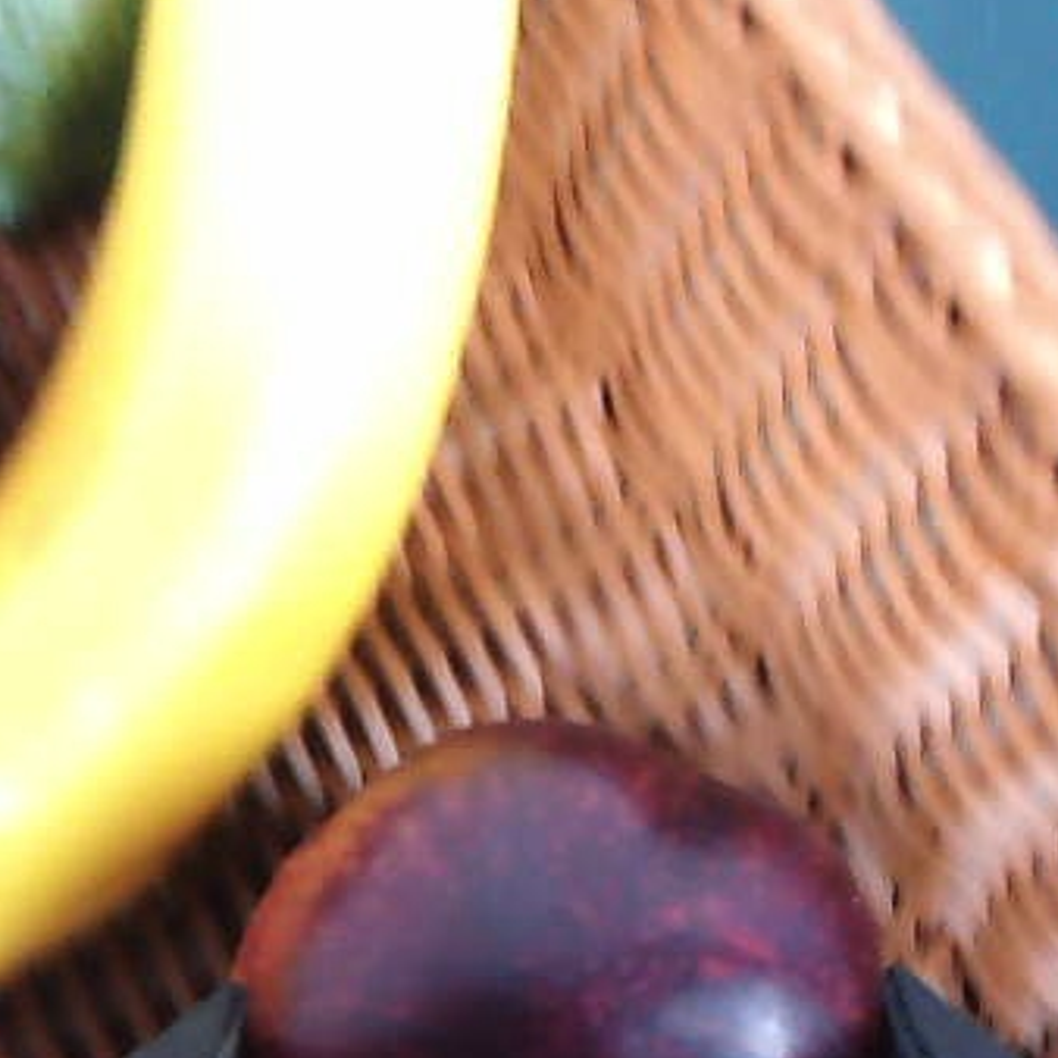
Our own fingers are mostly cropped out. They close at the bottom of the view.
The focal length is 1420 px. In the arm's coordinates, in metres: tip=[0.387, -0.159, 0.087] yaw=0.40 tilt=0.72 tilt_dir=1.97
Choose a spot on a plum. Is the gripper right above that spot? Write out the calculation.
Plum: at (564, 1056)
Where the gripper would land: (583, 1019)
Error right in the image ≈ -0.001 m
Error up in the image ≈ -0.005 m
Image right, in the arm's axes = (cos(yaw), sin(yaw)) = (cos(0.40), sin(0.40)) = (0.921, 0.389)
Image up, in the arm's axes = (-sin(yaw), cos(yaw)) = (-0.389, 0.921)
Move = error right · image right + error up · image up = -0.001 · (0.921, 0.389) + (-0.005) · (-0.389, 0.921) = (0.001, -0.005) m
Goal = tip + move = (0.387, -0.159) + (0.001, -0.005) = (0.388, -0.164) m
Distance to move = √(0.001² + (-0.005)²) = 0.005 m
Lined up (within 0.02 m)? 0.005 < 0.02, so yes
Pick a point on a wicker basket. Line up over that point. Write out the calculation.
Wicker basket: at (1050, 712)
Where the gripper would land: (583, 1019)
Error right in the image ≈ 0.050 m
Error up in the image ≈ 0.033 m
Image right, in the arm's axes = (cos(yaw), sin(yaw)) = (cos(0.40), sin(0.40)) = (0.921, 0.389)
Image up, in the arm's axes = (-sin(yaw), cos(yaw)) = (-0.389, 0.921)
Move = error right · image right + error up · image up = 0.050 · (0.921, 0.389) + 0.033 · (-0.389, 0.921) = (0.033, 0.050) m
Goal = tip + move = (0.387, -0.159) + (0.033, 0.050) = (0.420, -0.109) m
Distance to move = √(0.033² + 0.050²) = 0.060 m
Lined up to begin with (within 0.02 m)? 0.060 ≥ 0.02, so no
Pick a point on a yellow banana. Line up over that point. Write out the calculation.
Yellow banana: at (176, 552)
Where the gripper would land: (583, 1019)
Error right in the image ≈ -0.040 m
Error up in the image ≈ 0.046 m
Image right, in the arm's axes = (cos(yaw), sin(yaw)) = (cos(0.40), sin(0.40)) = (0.921, 0.389)
Image up, in the arm's axes = (-sin(yaw), cos(yaw)) = (-0.389, 0.921)
Move = error right · image right + error up · image up = -0.040 · (0.921, 0.389) + 0.046 · (-0.389, 0.921) = (-0.055, 0.027) m
Goal = tip + move = (0.387, -0.159) + (-0.055, 0.027) = (0.332, -0.132) m
Distance to move = √((-0.055)² + 0.027²) = 0.061 m
Lined up to begin with (within 0.02 m)? 0.061 ≥ 0.02, so no
